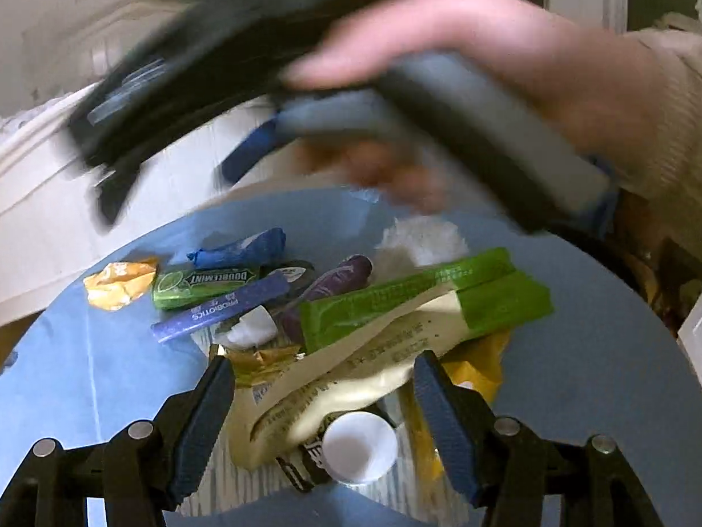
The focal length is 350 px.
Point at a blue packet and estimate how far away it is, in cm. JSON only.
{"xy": [257, 250], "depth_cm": 24.7}
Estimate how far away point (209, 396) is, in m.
0.091
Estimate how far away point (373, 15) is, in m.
0.080
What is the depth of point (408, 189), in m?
0.119
